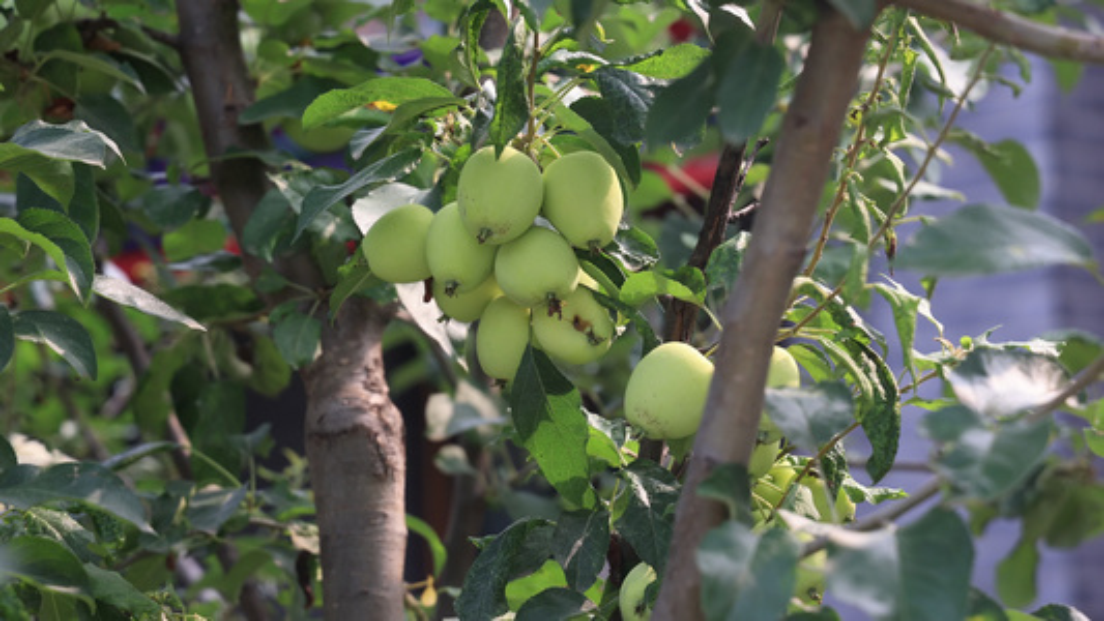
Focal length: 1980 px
The physical width of the cluster of green apple near (512, 253) comes out to 12.7 cm.
Between the green leaf near (993, 243) and the cluster of green apple near (512, 253), the nearer to the camera turns out to be the green leaf.
Measured along its longest side, the green leaf near (993, 243) is about 7.6 cm.
The green apple near (500, 195) has a depth from the camera of 100.5 cm.
The width of the green apple near (500, 195) is 4.3 cm.
